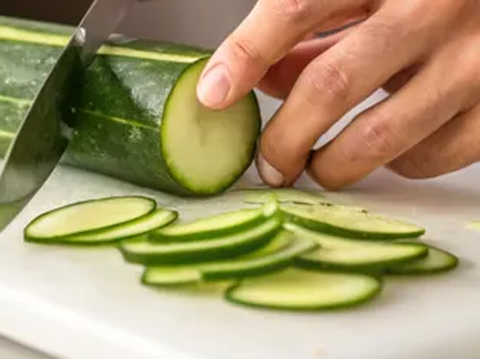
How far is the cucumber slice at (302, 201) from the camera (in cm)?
79.0
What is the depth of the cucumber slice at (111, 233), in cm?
74.0
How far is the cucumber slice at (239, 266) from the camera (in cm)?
70.1
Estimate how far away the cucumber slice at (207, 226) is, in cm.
71.7
